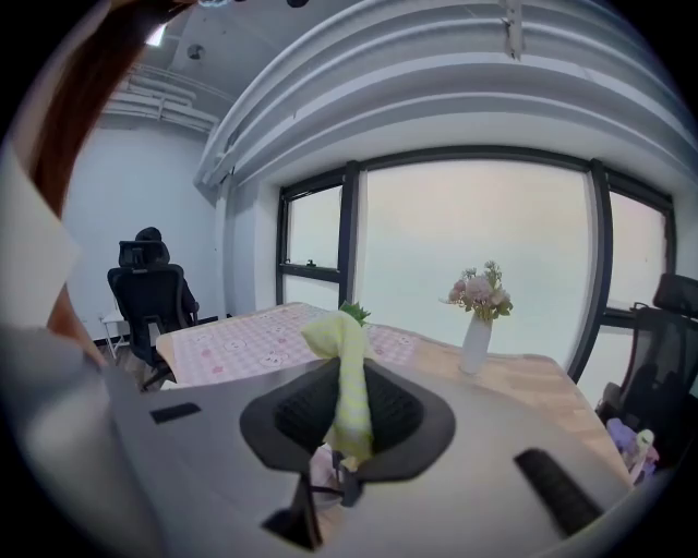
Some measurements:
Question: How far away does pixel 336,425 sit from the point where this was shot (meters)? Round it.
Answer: About 0.08 meters.

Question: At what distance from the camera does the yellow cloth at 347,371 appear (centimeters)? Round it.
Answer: About 10 centimeters.

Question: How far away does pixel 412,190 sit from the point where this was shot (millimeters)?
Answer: Maybe 998 millimeters.

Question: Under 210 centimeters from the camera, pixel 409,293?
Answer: yes

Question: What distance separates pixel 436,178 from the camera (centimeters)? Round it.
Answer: Looks like 90 centimeters.

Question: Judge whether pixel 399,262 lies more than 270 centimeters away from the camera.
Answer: no

